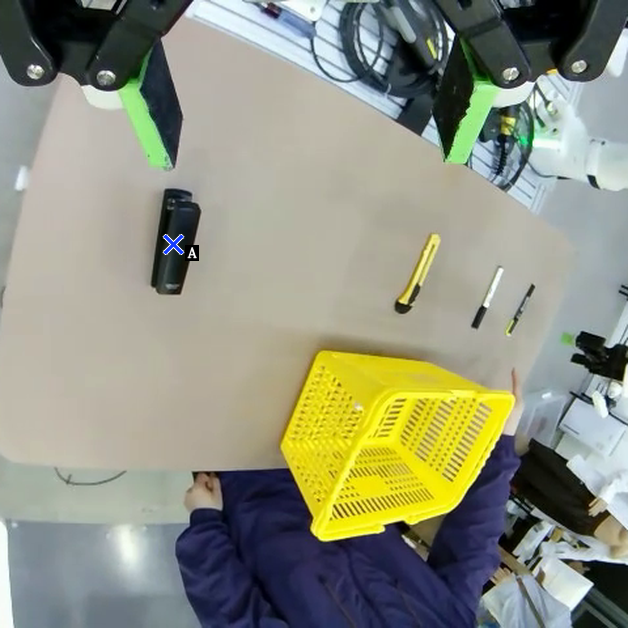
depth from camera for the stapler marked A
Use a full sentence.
The camera is separated from the stapler marked A by 50.0 cm.

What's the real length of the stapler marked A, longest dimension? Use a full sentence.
In the real world, the longest dimension of the stapler marked A is about 12.2 cm.

